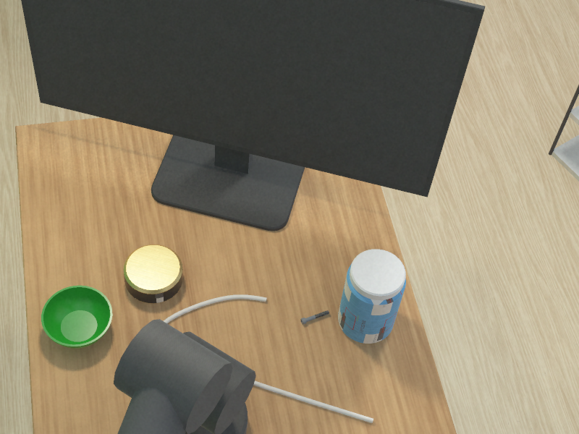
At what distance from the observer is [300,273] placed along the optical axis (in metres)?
1.54

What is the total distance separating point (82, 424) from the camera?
4.525 feet

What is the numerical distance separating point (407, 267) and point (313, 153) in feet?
3.38

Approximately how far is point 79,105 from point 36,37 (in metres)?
0.14

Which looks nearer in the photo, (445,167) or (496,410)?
(496,410)

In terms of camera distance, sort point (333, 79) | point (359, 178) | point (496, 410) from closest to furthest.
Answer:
point (333, 79)
point (359, 178)
point (496, 410)

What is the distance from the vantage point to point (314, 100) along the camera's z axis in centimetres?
144.1

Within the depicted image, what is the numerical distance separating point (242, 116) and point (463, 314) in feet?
3.68

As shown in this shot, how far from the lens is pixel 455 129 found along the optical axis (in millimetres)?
2779

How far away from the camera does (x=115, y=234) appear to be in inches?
61.35

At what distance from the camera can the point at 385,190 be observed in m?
2.64

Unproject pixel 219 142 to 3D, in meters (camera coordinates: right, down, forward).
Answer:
(-0.106, -0.113, 1.570)

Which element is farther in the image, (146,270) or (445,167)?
(445,167)

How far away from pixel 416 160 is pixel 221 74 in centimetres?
30.6

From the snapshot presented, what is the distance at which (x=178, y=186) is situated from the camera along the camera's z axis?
1.61 m

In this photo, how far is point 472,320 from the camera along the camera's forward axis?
95.95 inches

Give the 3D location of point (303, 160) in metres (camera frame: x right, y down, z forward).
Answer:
(0.021, -0.086, 1.552)

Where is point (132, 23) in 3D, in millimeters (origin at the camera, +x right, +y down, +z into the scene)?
(-215, -265, 1410)

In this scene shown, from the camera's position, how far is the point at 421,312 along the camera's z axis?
2440 millimetres

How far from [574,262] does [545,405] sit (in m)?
0.41

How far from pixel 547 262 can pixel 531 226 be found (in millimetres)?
111

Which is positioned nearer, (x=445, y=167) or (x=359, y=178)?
(x=359, y=178)

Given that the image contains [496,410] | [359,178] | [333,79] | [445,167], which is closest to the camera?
[333,79]
